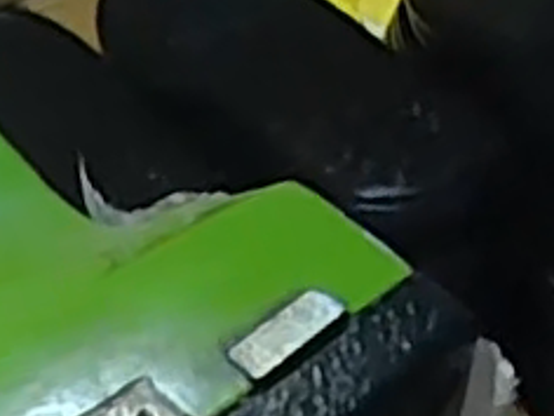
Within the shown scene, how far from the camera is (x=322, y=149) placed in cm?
53.2

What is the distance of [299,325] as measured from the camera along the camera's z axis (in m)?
0.160

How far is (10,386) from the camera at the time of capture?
155mm

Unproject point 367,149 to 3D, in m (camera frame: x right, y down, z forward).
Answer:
(0.036, -0.023, 0.532)

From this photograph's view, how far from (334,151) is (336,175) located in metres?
0.019

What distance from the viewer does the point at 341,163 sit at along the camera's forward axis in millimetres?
525

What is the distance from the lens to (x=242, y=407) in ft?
0.502

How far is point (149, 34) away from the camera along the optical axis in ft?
2.236

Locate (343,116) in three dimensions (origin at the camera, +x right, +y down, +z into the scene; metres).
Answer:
(0.028, -0.038, 0.560)

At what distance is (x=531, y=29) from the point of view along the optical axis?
2.107 feet

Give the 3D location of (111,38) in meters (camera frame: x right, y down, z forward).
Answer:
(-0.084, -0.086, 0.687)

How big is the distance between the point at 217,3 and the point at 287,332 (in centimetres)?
55.5

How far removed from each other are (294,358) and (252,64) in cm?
49.3

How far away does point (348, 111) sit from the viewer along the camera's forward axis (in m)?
0.566

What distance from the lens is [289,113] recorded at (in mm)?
564
